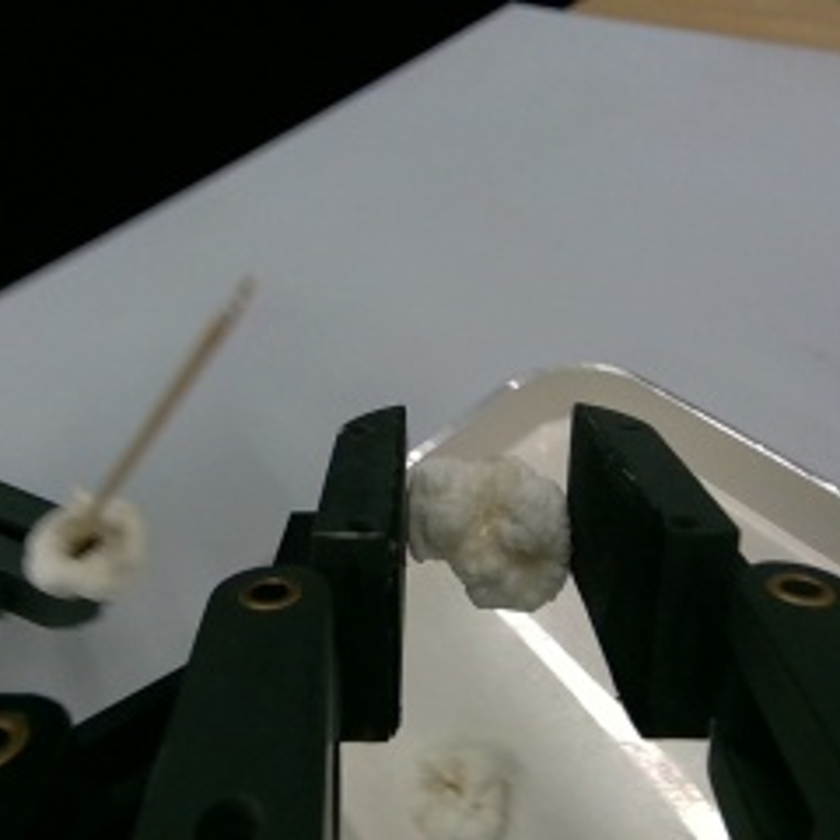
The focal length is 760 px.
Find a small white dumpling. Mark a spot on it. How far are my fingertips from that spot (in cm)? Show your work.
Where the fingertips would meet: pixel (485, 463), depth: about 11.2 cm
Small white dumpling: pixel (85, 554), depth: about 15.8 cm
Ahead = object depth - fingertip depth = 15.8 - 11.2 = 4.6 cm
Right of the fingertips: about -8.0 cm
Down from the fingertips: about 2.2 cm
Distance = sqrt(ahead^2 + right^2 + down^2) = sqrt(4.6^2 + (-8.0)^2 + 2.2^2) = 9.5 cm
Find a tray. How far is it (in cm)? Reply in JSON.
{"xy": [505, 684], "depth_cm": 18.9}
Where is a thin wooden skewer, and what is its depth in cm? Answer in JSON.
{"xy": [229, 316], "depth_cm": 36.0}
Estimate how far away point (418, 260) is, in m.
0.34
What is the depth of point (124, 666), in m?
0.23
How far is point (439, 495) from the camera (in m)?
0.10
